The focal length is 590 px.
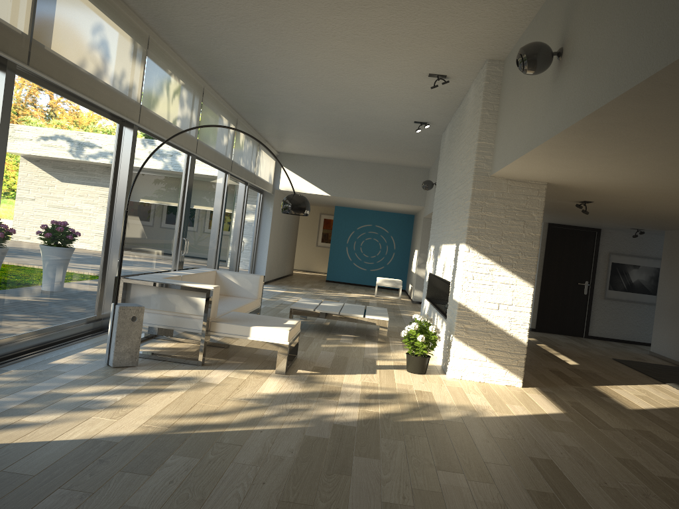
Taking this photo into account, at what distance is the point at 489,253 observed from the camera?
5.57m

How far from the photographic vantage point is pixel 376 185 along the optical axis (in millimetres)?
13331

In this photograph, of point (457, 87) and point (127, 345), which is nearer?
point (127, 345)

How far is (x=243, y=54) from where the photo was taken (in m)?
6.33

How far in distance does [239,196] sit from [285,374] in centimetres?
657

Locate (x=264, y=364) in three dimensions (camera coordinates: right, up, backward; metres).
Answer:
(-0.66, -1.05, -5.21)

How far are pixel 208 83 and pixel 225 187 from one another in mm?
2155

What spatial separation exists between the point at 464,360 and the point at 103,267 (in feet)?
11.9

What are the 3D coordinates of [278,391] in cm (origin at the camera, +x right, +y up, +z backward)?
(-45, -108, -438)

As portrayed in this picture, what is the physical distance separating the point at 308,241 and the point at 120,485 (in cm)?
1824

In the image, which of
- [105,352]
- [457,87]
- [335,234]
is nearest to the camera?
[105,352]

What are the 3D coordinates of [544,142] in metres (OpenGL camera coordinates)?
(1.32, 0.68, -3.79)

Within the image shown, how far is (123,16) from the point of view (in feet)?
17.3

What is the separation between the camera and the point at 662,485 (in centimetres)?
335

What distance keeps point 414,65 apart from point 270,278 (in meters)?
9.03

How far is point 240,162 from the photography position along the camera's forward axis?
400 inches

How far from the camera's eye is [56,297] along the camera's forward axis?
5013mm

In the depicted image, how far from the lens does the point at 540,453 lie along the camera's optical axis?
3.65m

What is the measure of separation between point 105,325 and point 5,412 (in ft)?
8.66

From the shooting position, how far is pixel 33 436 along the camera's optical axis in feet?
9.71

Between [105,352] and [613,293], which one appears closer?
[105,352]

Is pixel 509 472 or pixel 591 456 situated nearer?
pixel 509 472

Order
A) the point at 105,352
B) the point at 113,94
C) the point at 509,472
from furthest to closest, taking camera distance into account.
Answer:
the point at 113,94 > the point at 105,352 > the point at 509,472
